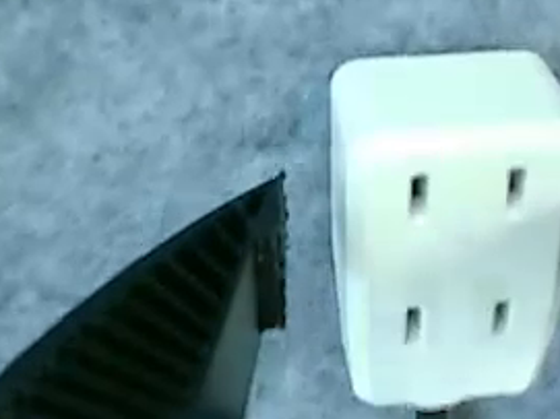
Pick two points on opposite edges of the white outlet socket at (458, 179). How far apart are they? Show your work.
Real size ≈ 5.0 cm
Edge pixels: (456, 55), (464, 399)
Size in pixels = sqrt((464 - 456)^2 + (399 - 55)^2) = 344 px
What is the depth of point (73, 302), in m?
0.138
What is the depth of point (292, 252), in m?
0.138
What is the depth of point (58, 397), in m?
0.089
